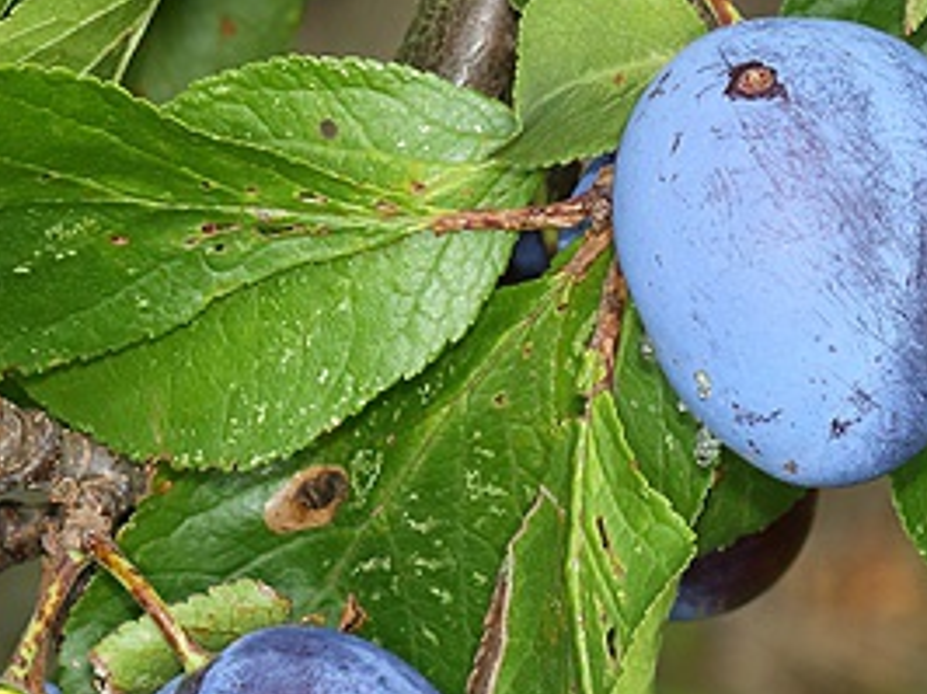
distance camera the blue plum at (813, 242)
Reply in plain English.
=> In camera coordinates, the blue plum at (813, 242) has a depth of 31.0 centimetres.
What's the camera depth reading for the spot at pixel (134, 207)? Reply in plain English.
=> The spot at pixel (134, 207) sits 33.3 centimetres from the camera.
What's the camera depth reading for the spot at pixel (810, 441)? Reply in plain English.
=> The z-distance from the camera to the spot at pixel (810, 441) is 31.8 centimetres.
